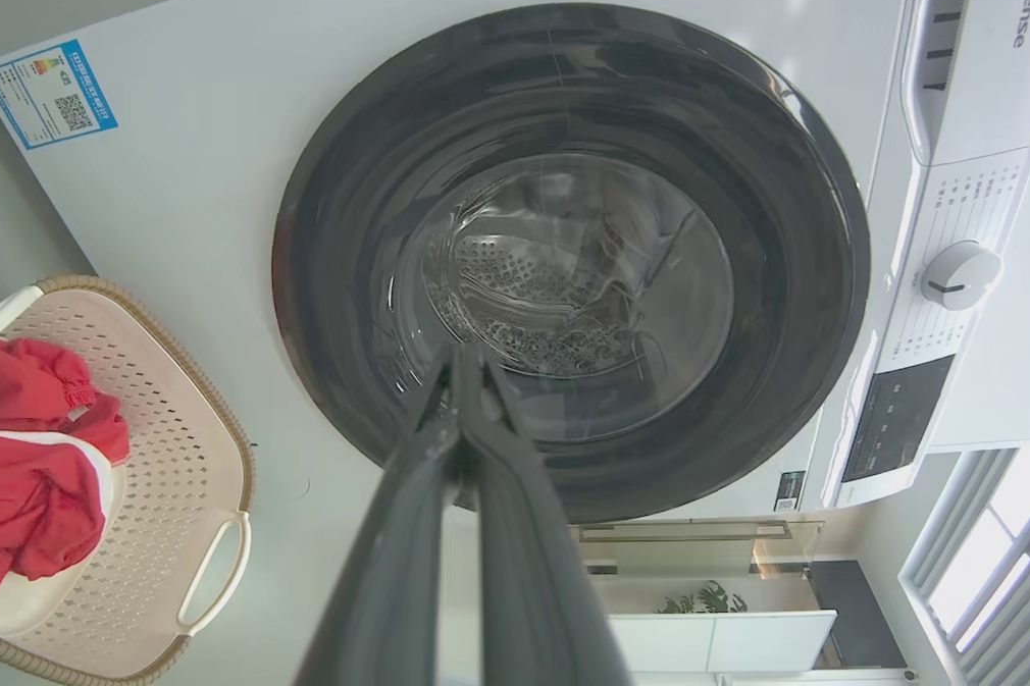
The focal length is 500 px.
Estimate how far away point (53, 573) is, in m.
0.403
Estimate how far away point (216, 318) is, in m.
0.508
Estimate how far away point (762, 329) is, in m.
0.407
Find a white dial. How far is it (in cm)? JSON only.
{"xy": [960, 275], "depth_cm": 38.6}
